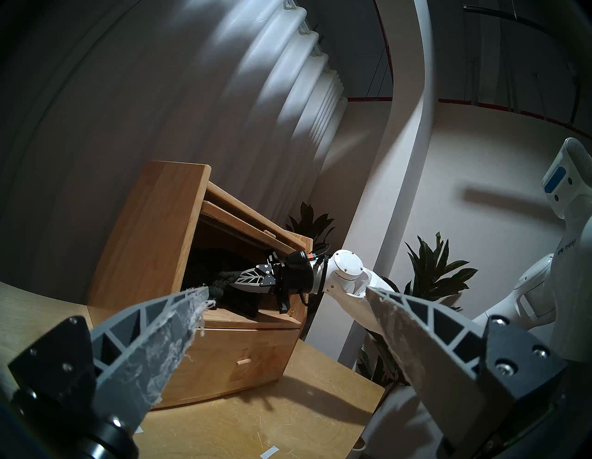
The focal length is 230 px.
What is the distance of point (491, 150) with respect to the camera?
1611 mm

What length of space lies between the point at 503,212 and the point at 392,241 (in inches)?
38.47

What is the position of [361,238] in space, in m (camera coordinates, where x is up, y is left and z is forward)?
(-0.061, -0.398, 1.271)

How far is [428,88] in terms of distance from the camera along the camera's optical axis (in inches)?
56.01

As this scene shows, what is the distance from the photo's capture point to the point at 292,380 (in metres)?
0.593

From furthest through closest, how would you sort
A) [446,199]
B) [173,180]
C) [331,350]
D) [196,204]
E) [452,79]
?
1. [452,79]
2. [446,199]
3. [331,350]
4. [173,180]
5. [196,204]

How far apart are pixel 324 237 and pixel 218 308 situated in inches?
64.87

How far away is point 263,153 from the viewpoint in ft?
5.148

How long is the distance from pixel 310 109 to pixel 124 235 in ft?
6.088

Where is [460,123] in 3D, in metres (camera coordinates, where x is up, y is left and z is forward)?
(0.936, -1.516, 1.781)

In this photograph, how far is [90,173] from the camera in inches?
30.55

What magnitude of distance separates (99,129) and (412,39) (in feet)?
5.553

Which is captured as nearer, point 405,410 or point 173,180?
point 173,180

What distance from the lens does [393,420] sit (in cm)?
128.2

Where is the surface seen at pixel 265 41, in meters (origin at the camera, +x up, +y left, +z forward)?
(1.251, 0.178, 1.358)

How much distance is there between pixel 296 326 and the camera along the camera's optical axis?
0.554 metres

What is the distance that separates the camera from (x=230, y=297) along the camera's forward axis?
466 millimetres

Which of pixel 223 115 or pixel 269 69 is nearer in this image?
pixel 223 115

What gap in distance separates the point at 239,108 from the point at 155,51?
551 mm

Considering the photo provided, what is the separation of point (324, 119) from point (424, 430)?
2566mm

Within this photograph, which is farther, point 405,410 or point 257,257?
point 405,410

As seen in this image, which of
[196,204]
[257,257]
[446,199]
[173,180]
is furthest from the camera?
[446,199]

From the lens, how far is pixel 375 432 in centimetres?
129.0
